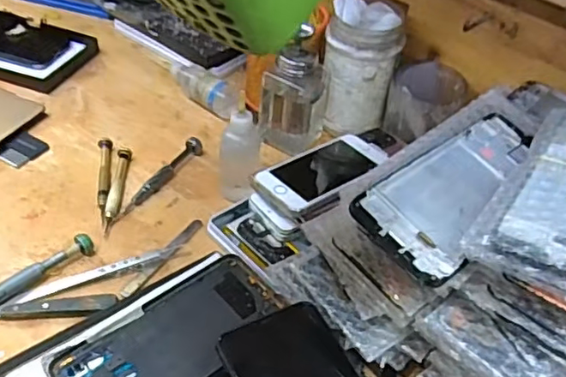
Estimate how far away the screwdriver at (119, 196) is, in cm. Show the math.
Opposite edges: (124, 148), (107, 233)
True size across the line of sight ≈ 8.1 cm
Size in the image = √((124 - 107)² + (233 - 148)²) = 87 px
Focal length ≈ 570 px
Distance from the camera = focal length × true size / size in the image = 570 × 8.1 / 87 = 53.1 cm
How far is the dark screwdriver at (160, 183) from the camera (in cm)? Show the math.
Opposite edges: (118, 220), (199, 139)
True size across the line of sight ≈ 11.0 cm
Size in the image = √((199 - 118)² + (220 - 139)²) = 115 px
Distance from the camera = focal length × true size / size in the image = 570 × 11.0 / 115 = 54.5 cm
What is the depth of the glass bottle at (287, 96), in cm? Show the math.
Opposite edges: (303, 22), (292, 155)
True size across the line of sight ≈ 13.3 cm
Size in the image = √((303 - 292)² + (155 - 22)²) = 133 px
Distance from the camera = focal length × true size / size in the image = 570 × 13.3 / 133 = 57.0 cm
